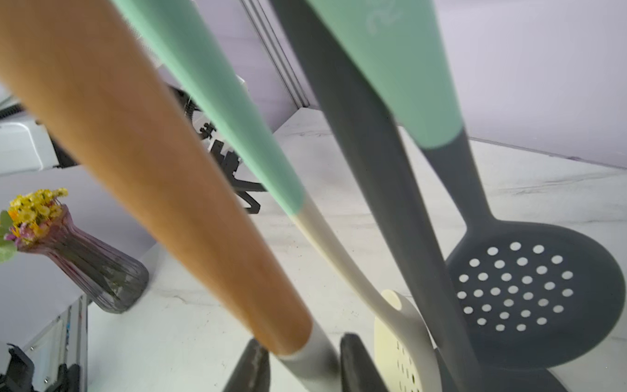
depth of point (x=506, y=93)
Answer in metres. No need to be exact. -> Approximately 0.44 m
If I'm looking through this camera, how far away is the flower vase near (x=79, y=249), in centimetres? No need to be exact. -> Approximately 57 cm
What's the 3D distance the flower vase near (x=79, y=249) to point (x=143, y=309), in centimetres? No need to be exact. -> Approximately 16 cm
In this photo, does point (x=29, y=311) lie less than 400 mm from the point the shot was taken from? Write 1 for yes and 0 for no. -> 0
